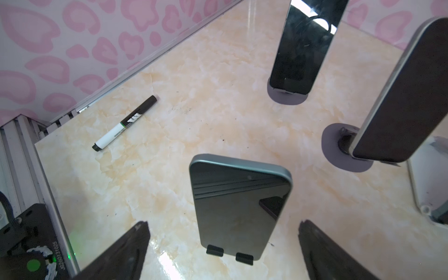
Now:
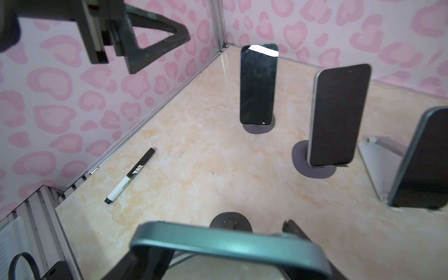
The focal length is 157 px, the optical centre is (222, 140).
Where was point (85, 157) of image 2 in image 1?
[73, 92]
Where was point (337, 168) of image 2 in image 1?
[375, 163]
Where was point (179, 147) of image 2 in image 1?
[186, 101]
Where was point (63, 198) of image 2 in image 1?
[45, 134]
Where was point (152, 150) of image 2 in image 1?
[153, 98]
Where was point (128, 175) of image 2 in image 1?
[122, 122]
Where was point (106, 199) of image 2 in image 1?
[94, 145]
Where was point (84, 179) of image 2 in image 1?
[70, 117]
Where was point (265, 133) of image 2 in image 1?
[293, 105]
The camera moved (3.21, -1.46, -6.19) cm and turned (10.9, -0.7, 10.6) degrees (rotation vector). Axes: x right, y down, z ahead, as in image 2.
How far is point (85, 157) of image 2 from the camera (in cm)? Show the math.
Same point in image 1: (73, 92)
Lens distortion: small
Corrected for the turn = (73, 92) rotated by (-10.9, 0.7, -10.6) degrees = (77, 150)
Disparity in x = 77 - 85 = -8 px, too small to triangulate
Estimated depth ~ 46.4 cm
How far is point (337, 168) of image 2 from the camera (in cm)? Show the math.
Same point in image 1: (375, 163)
Lens distortion: small
Corrected for the turn = (375, 163) rotated by (-10.9, 0.7, -10.6) degrees = (388, 164)
Disparity in x = 388 - 337 = 51 px
Pixels from centre = 388 - 222 = 166 px
Depth = (focal length * move right - pixels from centre * move ahead) / disparity = (157 * 3.21 - 166 * (-6.19)) / 51 = (503.97 - (-1027.54)) / 51 = 1531.51 / 51 = 30.0 cm
